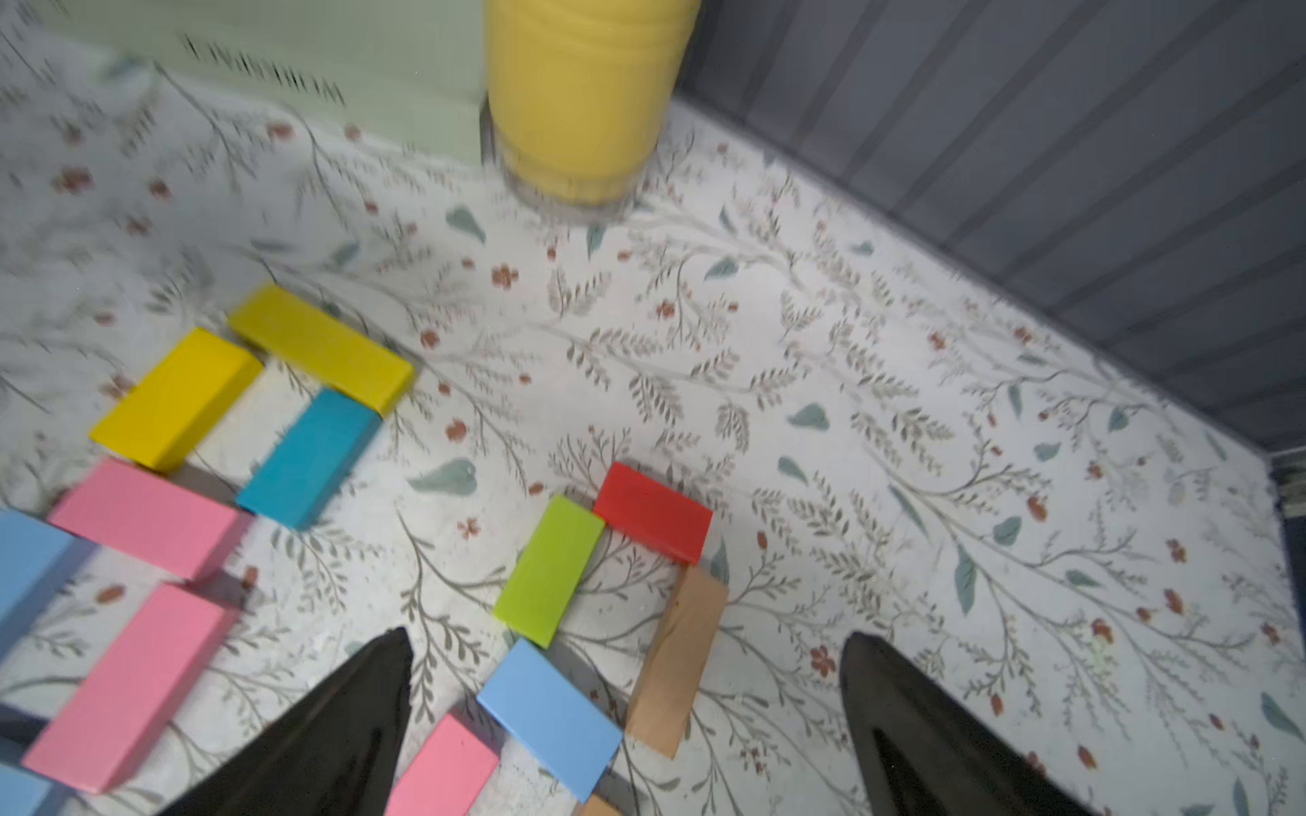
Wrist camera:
Looking at the red block seen at <641, 508> and the blue block seen at <528, 695>, the camera sits closer to the blue block.
A grasp on the plain tan wooden block seen at <691, 619> requires a jaw opening of about 0.028 metres.
The camera sees the plain tan wooden block seen at <691, 619> at a depth of 0.225 metres.
